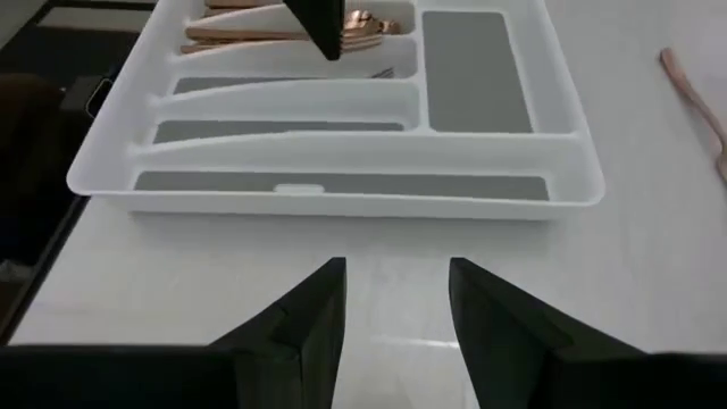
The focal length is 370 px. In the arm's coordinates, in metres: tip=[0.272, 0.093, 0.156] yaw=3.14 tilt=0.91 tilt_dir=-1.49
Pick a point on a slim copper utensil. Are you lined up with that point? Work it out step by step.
Slim copper utensil: at (673, 67)
Where the gripper would land, going straight down: (402, 358)
Gap right in the image ≈ 0.290 m
Gap up in the image ≈ 0.274 m
Image right, in the arm's axes = (cos(yaw), sin(yaw)) = (cos(3.14), sin(3.14)) = (-1.000, 0.002)
Image up, in the arm's axes = (-sin(yaw), cos(yaw)) = (-0.002, -1.000)
Move = gap right · image right + gap up · image up = 0.290 · (-1.000, 0.002) + 0.274 · (-0.002, -1.000) = (-0.291, -0.273) m
Goal = tip + move = (0.272, 0.093) + (-0.291, -0.273) = (-0.019, -0.180) m
Distance to move = √((-0.291)² + (-0.273)²) = 0.399 m
Lined up (within 0.02 m)? 0.399 ≥ 0.02, so no
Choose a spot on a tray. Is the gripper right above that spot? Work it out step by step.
Tray: at (183, 157)
Where the gripper would land, going straight down: (402, 358)
Gap right in the image ≈ -0.178 m
Gap up in the image ≈ 0.158 m
Image right, in the arm's axes = (cos(yaw), sin(yaw)) = (cos(3.14), sin(3.14)) = (-1.000, 0.002)
Image up, in the arm's axes = (-sin(yaw), cos(yaw)) = (-0.002, -1.000)
Move = gap right · image right + gap up · image up = -0.178 · (-1.000, 0.002) + 0.158 · (-0.002, -1.000) = (0.178, -0.158) m
Goal = tip + move = (0.272, 0.093) + (0.178, -0.158) = (0.450, -0.065) m
Distance to move = √(0.178² + (-0.158)²) = 0.238 m
Lined up (within 0.02 m)? 0.238 ≥ 0.02, so no
